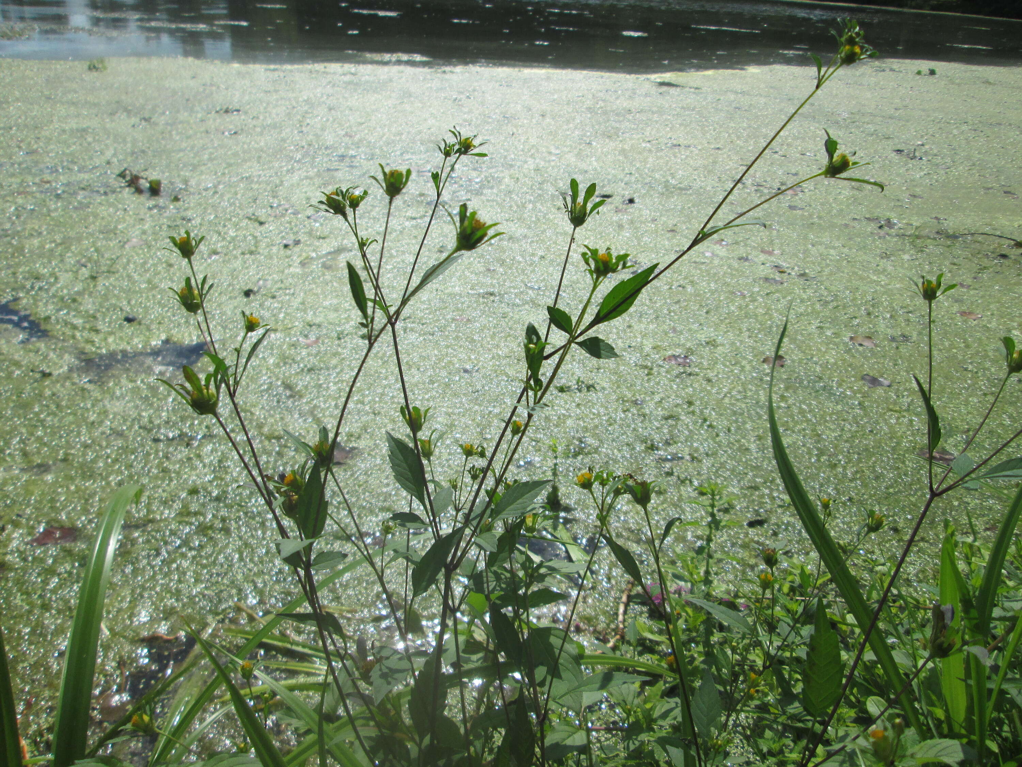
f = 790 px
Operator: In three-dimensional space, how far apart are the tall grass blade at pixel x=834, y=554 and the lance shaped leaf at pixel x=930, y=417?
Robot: 151 millimetres
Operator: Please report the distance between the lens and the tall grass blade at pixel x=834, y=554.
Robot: 686 millimetres
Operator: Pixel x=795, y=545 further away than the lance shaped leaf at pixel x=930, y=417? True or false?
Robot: true
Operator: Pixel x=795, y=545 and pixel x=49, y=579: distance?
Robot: 908 millimetres
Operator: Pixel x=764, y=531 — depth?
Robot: 1023 millimetres
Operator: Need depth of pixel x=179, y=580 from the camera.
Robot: 954 millimetres
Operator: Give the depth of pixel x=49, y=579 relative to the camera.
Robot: 937 millimetres
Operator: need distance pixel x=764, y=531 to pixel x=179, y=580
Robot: 732 millimetres
